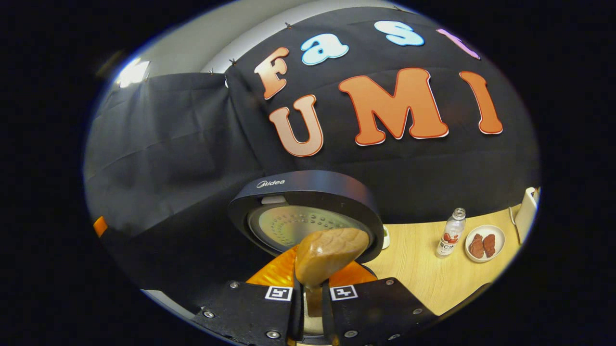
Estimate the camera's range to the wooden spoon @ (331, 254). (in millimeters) 72 millimeters
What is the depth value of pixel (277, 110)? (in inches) 27.3 inches
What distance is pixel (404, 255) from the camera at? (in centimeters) 36.6 centimeters
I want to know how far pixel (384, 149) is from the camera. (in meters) 0.518 meters
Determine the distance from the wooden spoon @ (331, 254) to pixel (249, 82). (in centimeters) 96.0 centimeters
